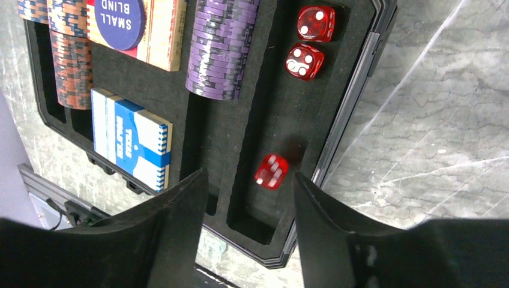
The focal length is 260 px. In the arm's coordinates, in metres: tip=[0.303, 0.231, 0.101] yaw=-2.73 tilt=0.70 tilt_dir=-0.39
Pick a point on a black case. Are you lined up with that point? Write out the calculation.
Black case: at (287, 118)
Spot straight below the gripper: (287, 144)
Gap right in the image ~ -0.002 m
Gap up in the image ~ 0.020 m
Image right, in the arm's axes = (cos(yaw), sin(yaw)) = (cos(-2.73), sin(-2.73)) = (-0.916, -0.400)
Image up, in the arm's axes = (-sin(yaw), cos(yaw)) = (0.400, -0.916)
Move = gap right * image right + gap up * image up = -0.002 * (-0.916, -0.400) + 0.020 * (0.400, -0.916) = (0.010, -0.018) m
Goal = tip + move = (0.303, 0.231) + (0.010, -0.018) = (0.313, 0.213) m
Distance to move = sqrt(0.010**2 + (-0.018)**2) = 0.021 m
Lined up (within 0.02 m)? 0.021 >= 0.02, so no
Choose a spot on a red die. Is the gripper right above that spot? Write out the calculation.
Red die: at (317, 16)
Spot straight below the gripper: (287, 144)
Gap right in the image ~ 0.019 m
Gap up in the image ~ 0.084 m
Image right, in the arm's axes = (cos(yaw), sin(yaw)) = (cos(-2.73), sin(-2.73)) = (-0.916, -0.400)
Image up, in the arm's axes = (-sin(yaw), cos(yaw)) = (0.400, -0.916)
Move = gap right * image right + gap up * image up = 0.019 * (-0.916, -0.400) + 0.084 * (0.400, -0.916) = (0.016, -0.085) m
Goal = tip + move = (0.303, 0.231) + (0.016, -0.085) = (0.319, 0.146) m
Distance to move = sqrt(0.016**2 + (-0.085)**2) = 0.086 m
Lined up (within 0.02 m)? 0.086 >= 0.02, so no
